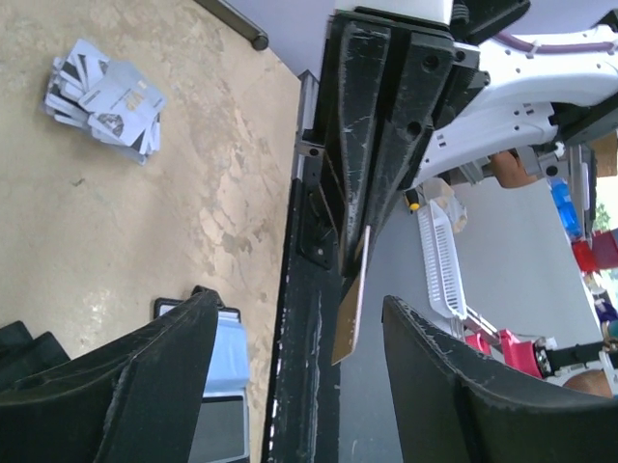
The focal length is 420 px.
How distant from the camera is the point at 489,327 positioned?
103.7 centimetres

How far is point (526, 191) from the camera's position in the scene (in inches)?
113.11

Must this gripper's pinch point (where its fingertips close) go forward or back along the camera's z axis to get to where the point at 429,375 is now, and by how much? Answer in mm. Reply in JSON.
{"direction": "back", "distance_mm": 61}

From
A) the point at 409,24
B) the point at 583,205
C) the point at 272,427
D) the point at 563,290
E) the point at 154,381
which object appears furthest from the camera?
the point at 563,290

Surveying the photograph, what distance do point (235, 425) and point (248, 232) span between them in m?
0.220

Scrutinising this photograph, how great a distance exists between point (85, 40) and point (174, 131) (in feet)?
0.399

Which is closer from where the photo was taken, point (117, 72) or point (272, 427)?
point (117, 72)

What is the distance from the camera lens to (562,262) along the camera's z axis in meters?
2.523

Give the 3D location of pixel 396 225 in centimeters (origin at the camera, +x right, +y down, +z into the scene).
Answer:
(18.2, -1.3, 85.8)

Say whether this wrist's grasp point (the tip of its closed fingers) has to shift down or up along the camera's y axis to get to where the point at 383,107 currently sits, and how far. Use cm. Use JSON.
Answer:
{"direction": "up", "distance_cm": 8.9}

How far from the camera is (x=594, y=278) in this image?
2511 mm

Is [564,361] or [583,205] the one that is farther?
[564,361]

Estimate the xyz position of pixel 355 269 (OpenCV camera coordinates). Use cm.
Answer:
(2.4, 2.0, 21.4)

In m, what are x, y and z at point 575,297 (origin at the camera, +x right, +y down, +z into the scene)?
(1.576, 0.391, 2.391)

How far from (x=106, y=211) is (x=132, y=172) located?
0.182 feet

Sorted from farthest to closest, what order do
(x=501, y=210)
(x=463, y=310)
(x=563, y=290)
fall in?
(x=501, y=210) → (x=563, y=290) → (x=463, y=310)

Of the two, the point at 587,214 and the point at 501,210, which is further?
the point at 501,210

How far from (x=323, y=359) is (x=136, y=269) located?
0.862 feet

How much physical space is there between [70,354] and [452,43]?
0.330 meters

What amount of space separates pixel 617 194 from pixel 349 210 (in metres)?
3.288

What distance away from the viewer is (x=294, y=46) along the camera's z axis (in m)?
0.741

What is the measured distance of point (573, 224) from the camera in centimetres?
264.3

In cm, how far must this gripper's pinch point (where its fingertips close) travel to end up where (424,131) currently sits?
13.6

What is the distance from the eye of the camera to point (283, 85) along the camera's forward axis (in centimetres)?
71.2

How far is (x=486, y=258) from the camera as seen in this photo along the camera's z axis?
2863 millimetres

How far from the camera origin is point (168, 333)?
10.1cm

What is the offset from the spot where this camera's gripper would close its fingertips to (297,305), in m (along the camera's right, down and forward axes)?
(-0.010, 0.069, 0.386)
